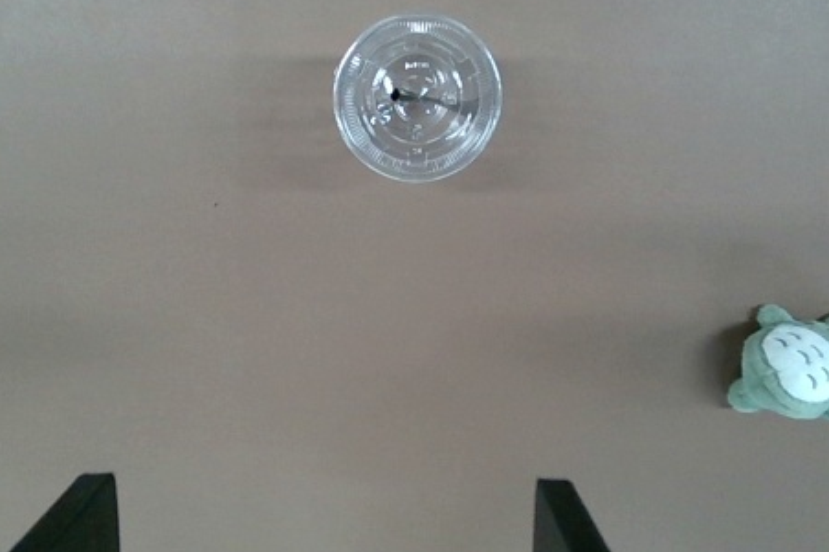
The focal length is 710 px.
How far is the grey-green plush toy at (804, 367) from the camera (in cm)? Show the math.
True span ≈ 7.7 cm
Edges: (797, 417), (811, 321)
Span in the image = sqrt((811 - 797)^2 + (417 - 321)^2) = 97 px
Depth = focal length * true span / span in the image = 710 * 7.7 / 97 = 56.4 cm
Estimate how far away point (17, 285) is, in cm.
59.5
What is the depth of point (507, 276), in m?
0.589
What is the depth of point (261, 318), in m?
0.600
